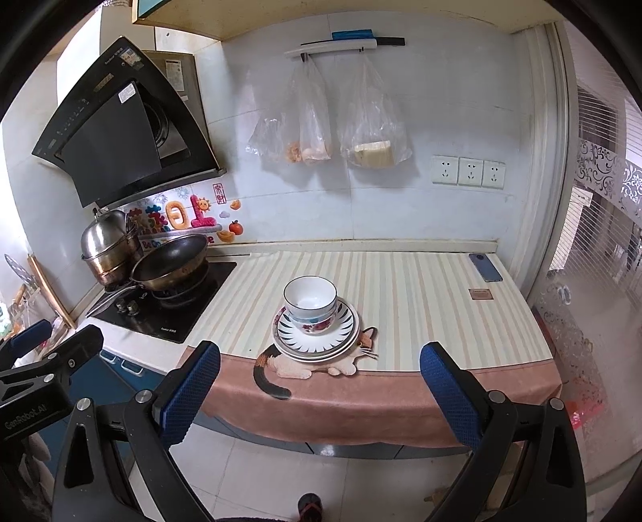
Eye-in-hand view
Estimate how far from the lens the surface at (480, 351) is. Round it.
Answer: I'd estimate 0.47 m.
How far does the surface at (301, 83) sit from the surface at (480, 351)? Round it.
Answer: It's about 0.80 m.
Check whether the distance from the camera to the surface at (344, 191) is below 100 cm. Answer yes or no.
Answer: yes
